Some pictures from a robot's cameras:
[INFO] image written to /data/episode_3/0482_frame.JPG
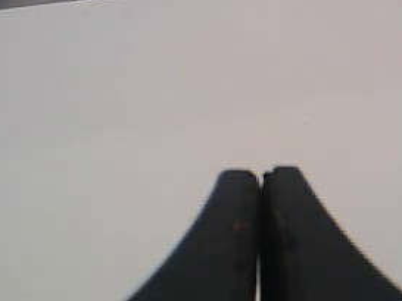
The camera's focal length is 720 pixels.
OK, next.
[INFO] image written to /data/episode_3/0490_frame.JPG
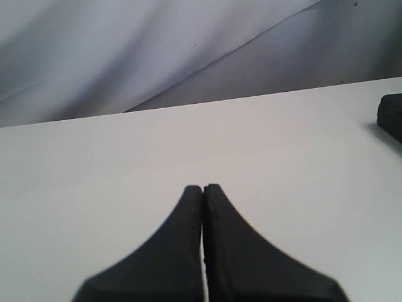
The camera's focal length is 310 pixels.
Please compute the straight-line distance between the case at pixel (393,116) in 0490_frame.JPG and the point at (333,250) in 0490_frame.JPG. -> They're about 28.2 cm apart.
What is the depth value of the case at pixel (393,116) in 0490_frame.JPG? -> It's roughly 50.2 cm from the lens.
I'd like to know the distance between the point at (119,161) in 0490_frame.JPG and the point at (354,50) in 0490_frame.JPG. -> approx 89.0 cm
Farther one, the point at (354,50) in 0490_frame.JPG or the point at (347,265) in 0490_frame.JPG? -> Probably the point at (354,50) in 0490_frame.JPG.
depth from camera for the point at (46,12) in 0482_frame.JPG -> 66.9 cm, roughly.
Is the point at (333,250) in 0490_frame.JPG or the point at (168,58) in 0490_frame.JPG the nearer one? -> The point at (333,250) in 0490_frame.JPG is in front.
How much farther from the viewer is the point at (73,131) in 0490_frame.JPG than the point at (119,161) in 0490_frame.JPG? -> by 11.0 cm
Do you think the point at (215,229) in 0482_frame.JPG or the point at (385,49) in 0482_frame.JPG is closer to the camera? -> Closer: the point at (215,229) in 0482_frame.JPG
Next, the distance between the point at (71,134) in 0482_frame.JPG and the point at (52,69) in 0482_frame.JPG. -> That's roughly 9.7 cm.
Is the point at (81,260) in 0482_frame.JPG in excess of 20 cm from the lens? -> Yes.
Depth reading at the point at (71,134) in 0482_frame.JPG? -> I'd say 50.4 cm.
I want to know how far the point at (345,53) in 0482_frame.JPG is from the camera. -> 55.0 cm.
